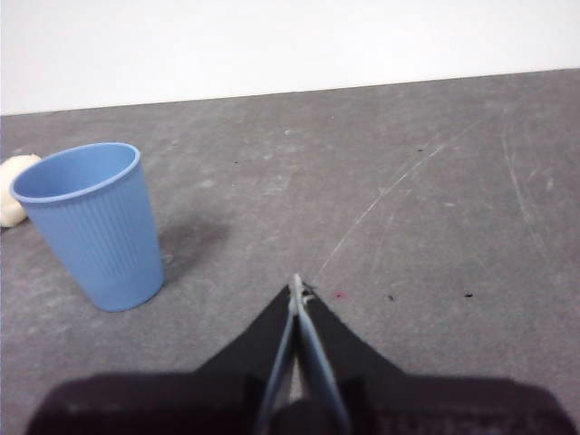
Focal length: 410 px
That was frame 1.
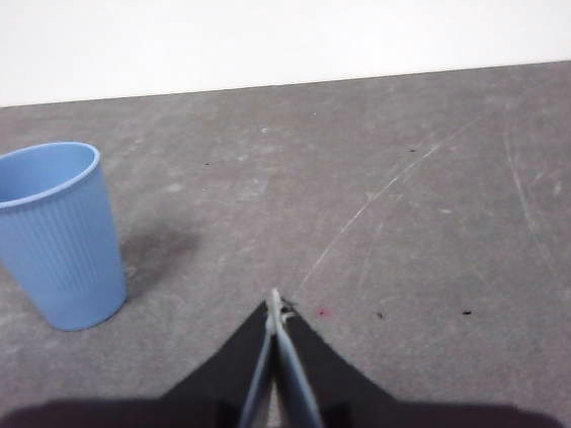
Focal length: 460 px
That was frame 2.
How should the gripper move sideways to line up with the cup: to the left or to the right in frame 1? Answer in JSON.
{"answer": "left"}

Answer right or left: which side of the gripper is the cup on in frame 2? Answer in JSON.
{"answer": "left"}

